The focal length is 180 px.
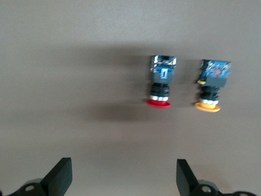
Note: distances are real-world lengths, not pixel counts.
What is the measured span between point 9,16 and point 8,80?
97mm

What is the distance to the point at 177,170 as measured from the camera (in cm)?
14.1

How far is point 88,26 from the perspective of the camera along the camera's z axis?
26.9 centimetres

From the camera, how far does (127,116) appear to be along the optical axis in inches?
12.35

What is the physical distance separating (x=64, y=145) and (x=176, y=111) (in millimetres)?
212

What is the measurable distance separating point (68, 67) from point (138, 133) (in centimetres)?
16.3

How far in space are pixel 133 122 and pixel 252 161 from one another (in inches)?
10.06

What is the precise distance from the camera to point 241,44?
0.910 ft

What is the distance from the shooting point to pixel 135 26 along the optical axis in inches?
10.57

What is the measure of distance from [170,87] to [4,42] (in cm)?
26.5

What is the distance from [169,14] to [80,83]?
171 millimetres

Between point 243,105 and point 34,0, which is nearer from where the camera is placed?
point 34,0

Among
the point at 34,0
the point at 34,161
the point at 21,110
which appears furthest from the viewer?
the point at 34,161

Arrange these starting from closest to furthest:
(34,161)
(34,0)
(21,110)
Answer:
1. (34,0)
2. (21,110)
3. (34,161)

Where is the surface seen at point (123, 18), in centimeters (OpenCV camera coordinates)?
(-1.0, -11.8, 26.5)

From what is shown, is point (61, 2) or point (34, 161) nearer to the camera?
point (61, 2)

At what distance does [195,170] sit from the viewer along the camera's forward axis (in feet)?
1.154

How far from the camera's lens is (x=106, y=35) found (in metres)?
0.273

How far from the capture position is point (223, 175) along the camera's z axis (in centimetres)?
35.7

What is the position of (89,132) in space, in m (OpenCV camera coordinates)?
(-0.073, 0.062, 0.323)

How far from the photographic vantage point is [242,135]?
0.328 m

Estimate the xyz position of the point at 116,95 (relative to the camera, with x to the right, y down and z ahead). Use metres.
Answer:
(-0.024, -0.004, 0.301)
